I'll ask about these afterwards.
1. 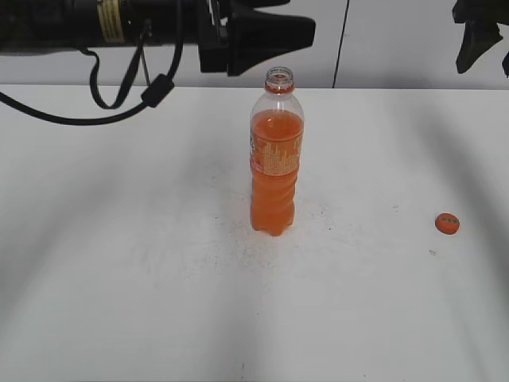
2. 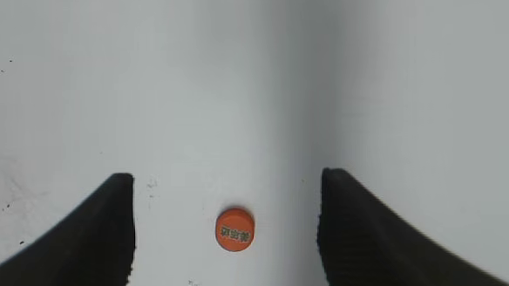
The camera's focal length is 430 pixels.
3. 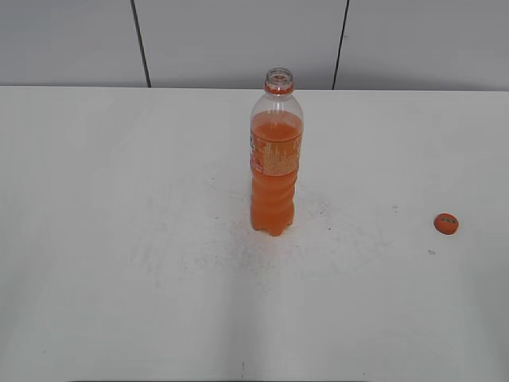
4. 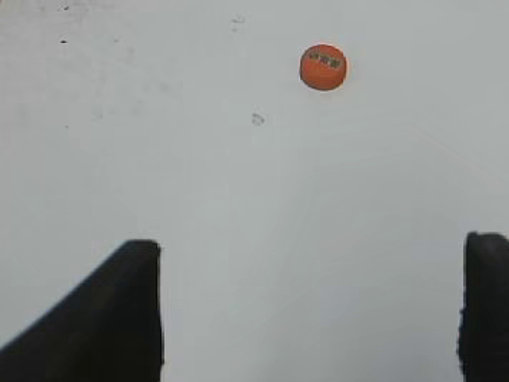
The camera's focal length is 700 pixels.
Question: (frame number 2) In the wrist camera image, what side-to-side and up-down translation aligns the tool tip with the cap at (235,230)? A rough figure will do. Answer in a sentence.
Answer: To aim the arm at the cap at (235,230), jog it 1 cm right and 13 cm down.

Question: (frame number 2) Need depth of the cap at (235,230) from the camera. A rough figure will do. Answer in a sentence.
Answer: From the lens, the cap at (235,230) is about 31 cm away.

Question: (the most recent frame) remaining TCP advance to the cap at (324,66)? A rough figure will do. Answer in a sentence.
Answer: The cap at (324,66) lies ahead of the gripper tips, along the gripper axis, by 30 cm.

